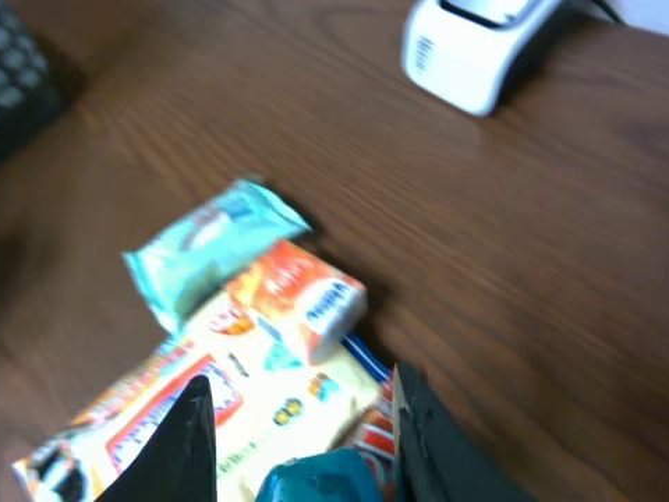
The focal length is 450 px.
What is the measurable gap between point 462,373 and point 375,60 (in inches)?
11.28

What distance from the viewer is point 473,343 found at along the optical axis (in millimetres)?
289

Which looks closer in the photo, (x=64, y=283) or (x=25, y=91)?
(x=64, y=283)

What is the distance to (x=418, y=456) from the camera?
0.066 meters

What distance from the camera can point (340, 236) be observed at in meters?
0.337

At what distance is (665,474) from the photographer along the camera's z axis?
24.6cm

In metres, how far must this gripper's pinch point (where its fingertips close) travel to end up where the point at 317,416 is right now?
0.169

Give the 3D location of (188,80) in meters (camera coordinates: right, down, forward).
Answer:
(-0.150, -0.175, 0.450)

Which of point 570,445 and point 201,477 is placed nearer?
point 201,477

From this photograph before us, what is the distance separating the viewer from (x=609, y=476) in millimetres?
248

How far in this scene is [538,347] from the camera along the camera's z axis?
0.282 m

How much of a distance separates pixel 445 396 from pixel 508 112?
22.7 cm

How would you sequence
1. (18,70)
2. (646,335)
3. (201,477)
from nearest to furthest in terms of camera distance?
(201,477) → (646,335) → (18,70)

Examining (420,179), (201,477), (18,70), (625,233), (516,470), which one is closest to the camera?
(201,477)

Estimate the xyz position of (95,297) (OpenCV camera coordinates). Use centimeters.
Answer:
(-19.1, 3.7, 34.3)

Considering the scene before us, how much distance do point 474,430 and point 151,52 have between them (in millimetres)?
483

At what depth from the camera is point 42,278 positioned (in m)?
0.360

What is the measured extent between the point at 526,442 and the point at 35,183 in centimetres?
46.1

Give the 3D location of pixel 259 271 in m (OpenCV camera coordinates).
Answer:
(-0.046, 0.012, 0.276)

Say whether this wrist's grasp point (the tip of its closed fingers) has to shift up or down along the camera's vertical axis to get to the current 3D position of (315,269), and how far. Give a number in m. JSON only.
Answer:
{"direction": "up", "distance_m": 0.023}

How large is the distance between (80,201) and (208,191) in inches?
5.05

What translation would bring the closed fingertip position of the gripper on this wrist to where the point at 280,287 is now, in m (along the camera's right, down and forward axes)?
(-0.023, -0.013, 0.172)

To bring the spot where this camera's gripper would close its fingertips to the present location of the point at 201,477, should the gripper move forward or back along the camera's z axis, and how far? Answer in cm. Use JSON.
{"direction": "back", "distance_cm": 3.6}

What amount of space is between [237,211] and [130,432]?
15.9 centimetres

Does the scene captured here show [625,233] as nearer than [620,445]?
No

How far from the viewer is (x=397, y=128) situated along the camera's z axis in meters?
0.378

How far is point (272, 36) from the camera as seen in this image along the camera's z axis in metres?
0.460
